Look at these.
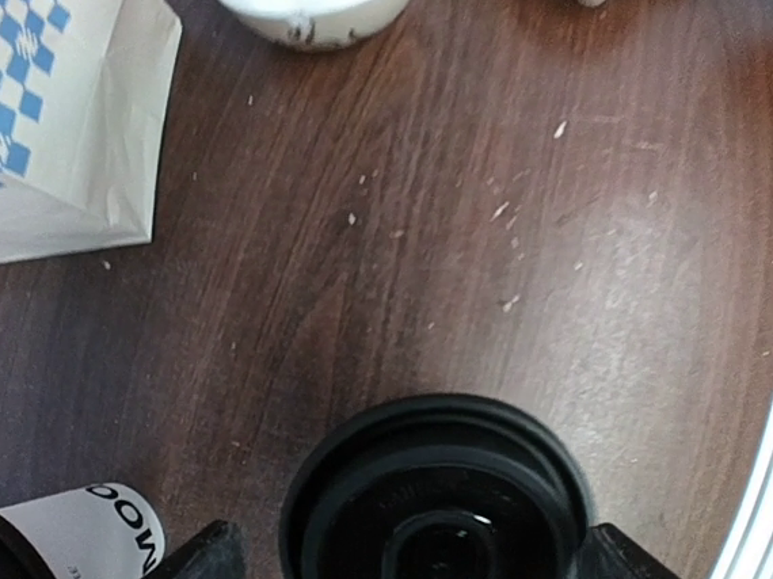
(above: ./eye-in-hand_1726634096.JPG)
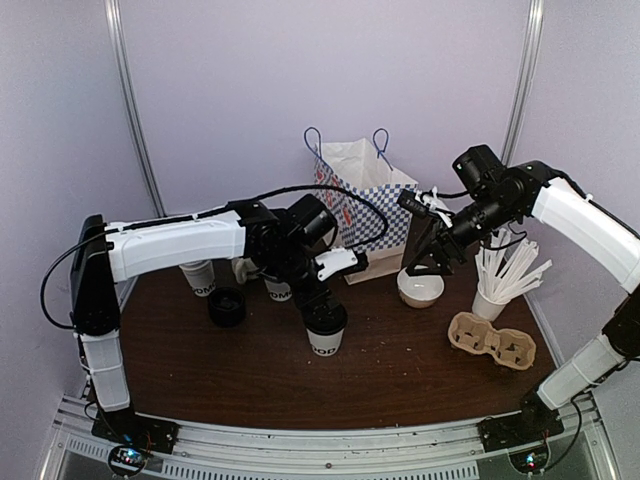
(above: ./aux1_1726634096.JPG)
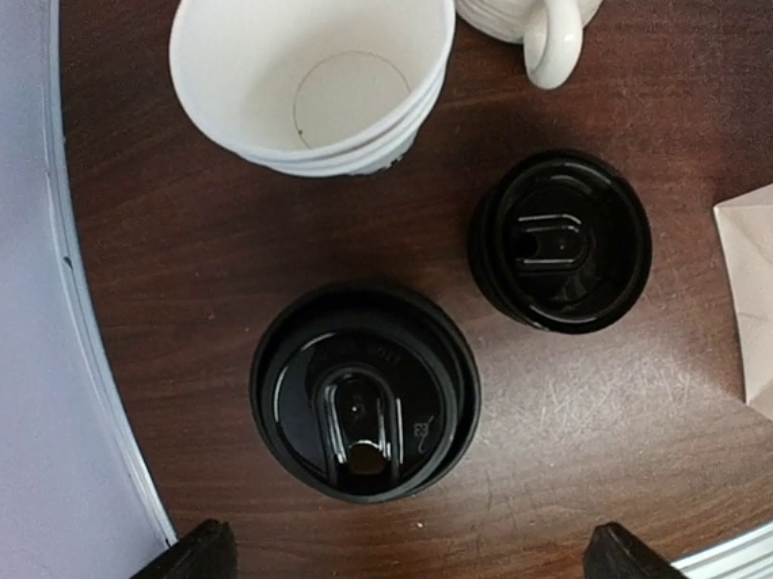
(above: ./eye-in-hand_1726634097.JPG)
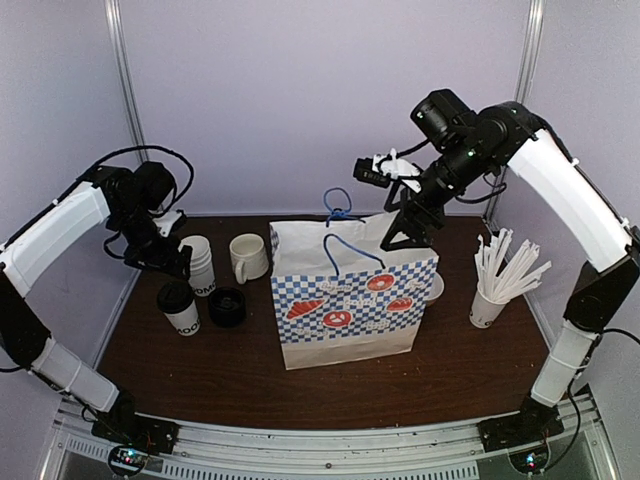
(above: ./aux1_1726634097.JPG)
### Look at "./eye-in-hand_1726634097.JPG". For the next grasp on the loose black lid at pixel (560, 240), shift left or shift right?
right

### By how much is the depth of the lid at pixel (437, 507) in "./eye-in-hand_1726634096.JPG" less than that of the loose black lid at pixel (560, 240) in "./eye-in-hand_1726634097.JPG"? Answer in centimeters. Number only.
11.7

